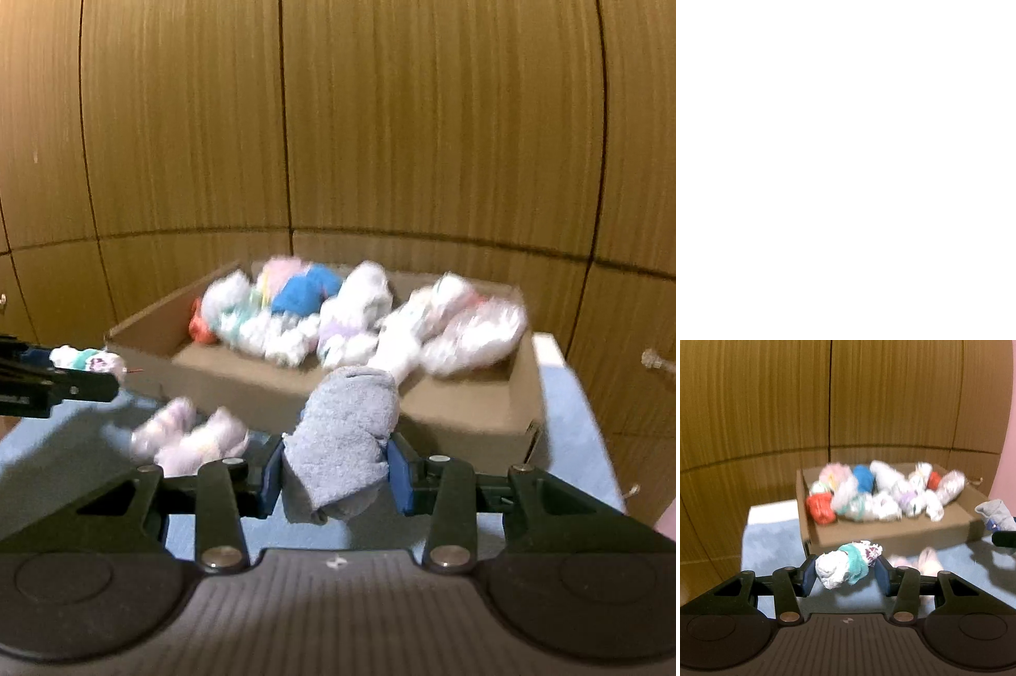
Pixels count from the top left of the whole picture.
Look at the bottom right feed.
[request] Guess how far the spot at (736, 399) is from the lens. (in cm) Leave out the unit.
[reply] 23.8
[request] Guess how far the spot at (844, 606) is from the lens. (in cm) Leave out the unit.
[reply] 15.8
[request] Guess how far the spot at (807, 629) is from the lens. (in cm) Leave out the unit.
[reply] 5.1
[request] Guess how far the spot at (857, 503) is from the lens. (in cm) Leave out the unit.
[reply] 24.6
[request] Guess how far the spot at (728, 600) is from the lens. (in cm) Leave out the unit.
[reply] 6.0
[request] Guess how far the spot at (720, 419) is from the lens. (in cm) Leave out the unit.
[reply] 24.7
